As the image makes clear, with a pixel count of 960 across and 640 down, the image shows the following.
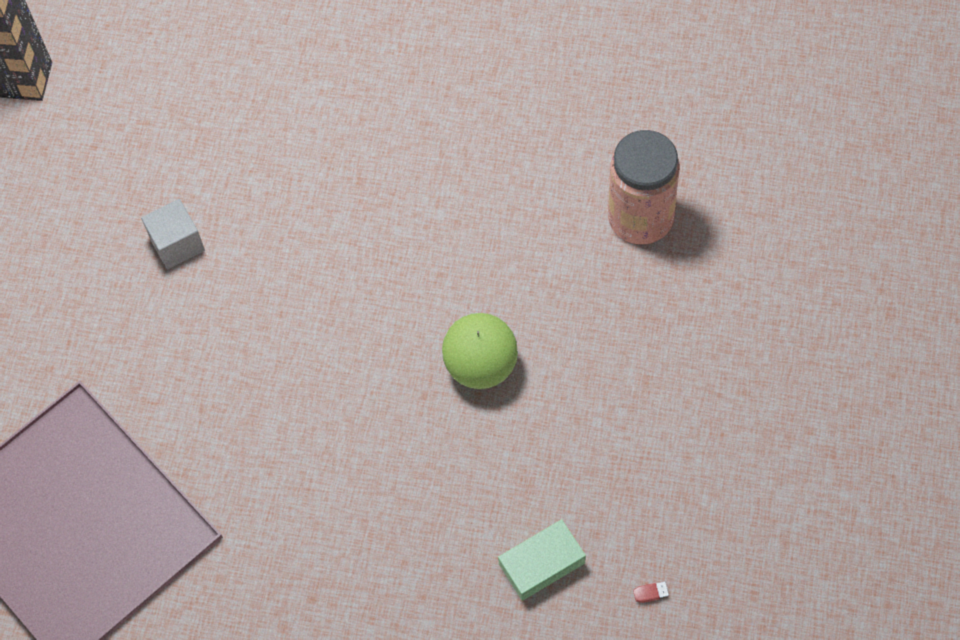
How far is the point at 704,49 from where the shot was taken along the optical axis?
212.8 centimetres

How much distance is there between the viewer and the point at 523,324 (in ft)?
6.513

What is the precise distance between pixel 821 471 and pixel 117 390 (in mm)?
747

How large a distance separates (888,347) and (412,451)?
20.35 inches

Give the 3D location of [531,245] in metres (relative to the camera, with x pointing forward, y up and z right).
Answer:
(2.026, 0.082, 0.057)

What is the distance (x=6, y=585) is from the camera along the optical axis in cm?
187.7

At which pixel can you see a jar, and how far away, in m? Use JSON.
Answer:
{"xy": [643, 187], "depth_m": 1.908}

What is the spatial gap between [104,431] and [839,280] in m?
0.803

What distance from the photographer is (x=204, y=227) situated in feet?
6.730

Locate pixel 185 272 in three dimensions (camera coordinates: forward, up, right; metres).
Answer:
(2.028, 0.052, -0.324)

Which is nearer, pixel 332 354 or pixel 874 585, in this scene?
pixel 874 585

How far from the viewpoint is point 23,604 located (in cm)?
186.7

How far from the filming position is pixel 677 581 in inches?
73.05

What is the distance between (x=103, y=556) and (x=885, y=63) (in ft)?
3.377

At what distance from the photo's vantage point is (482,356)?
189.5cm

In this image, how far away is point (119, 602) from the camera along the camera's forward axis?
1.864 meters

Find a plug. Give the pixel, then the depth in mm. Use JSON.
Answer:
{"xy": [650, 592], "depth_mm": 1843}

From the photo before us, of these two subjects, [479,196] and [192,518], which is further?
[479,196]
